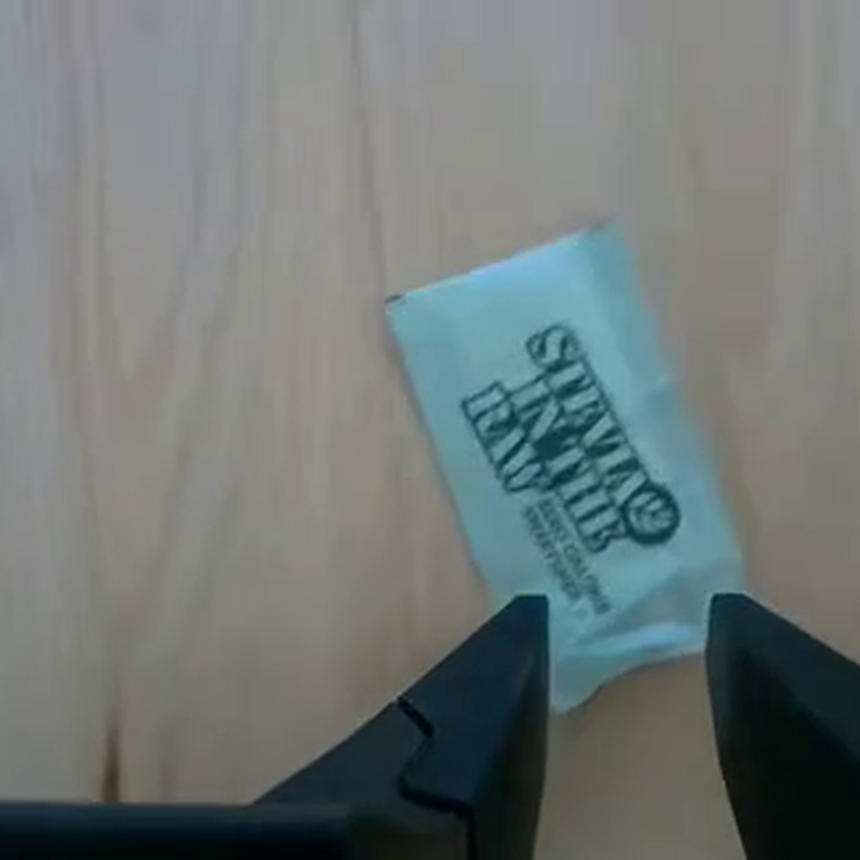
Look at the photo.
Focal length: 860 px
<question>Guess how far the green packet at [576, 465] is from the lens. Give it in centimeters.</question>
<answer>12.0</answer>
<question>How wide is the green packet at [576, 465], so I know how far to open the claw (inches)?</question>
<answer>1.4</answer>
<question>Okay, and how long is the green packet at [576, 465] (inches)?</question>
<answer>2.4</answer>
